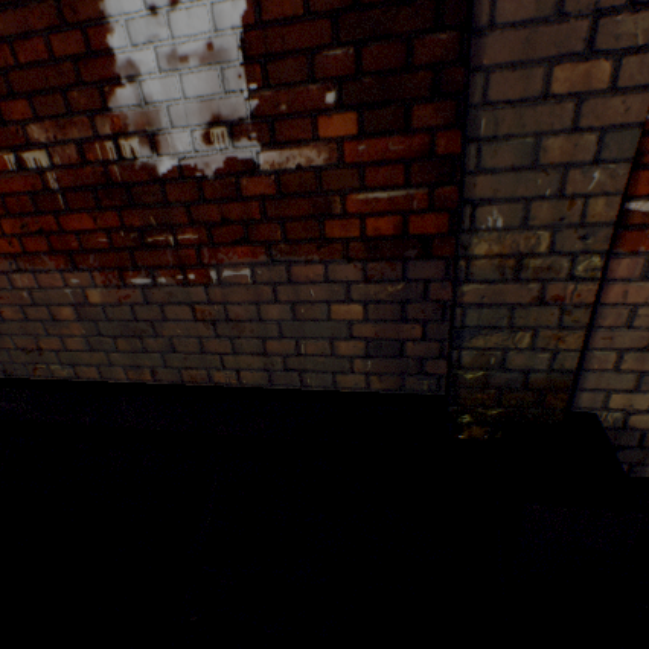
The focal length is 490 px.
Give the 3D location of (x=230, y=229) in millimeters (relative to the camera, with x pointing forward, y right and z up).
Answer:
(1977, -395, 388)

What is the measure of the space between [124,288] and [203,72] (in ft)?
3.29

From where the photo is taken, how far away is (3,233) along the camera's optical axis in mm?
2112

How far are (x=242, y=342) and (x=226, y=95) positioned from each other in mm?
1036

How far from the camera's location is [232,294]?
213 cm

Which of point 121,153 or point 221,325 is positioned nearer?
point 121,153

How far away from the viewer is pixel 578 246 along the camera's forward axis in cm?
167

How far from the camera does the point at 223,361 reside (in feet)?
7.65

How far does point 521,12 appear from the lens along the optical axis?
1.37 m

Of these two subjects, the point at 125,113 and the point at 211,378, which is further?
the point at 211,378

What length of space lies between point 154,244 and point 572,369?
67.3 inches

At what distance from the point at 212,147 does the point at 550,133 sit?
3.63ft

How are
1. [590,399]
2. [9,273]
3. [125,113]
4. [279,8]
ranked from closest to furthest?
[279,8]
[125,113]
[590,399]
[9,273]

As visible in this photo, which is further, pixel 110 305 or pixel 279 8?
pixel 110 305

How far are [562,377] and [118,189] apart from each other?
6.16 ft

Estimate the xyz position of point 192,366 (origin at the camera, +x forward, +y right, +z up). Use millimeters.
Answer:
(2371, -673, -210)

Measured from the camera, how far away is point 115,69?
5.62 ft

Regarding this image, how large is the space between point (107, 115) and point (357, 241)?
1.07 meters

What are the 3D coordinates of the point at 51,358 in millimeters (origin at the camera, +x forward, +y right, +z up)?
(2472, -1499, -184)

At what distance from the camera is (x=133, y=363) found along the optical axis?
7.91 ft

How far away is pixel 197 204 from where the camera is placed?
6.36 ft

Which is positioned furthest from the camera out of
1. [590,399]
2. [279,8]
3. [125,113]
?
[590,399]

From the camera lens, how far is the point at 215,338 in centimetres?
227
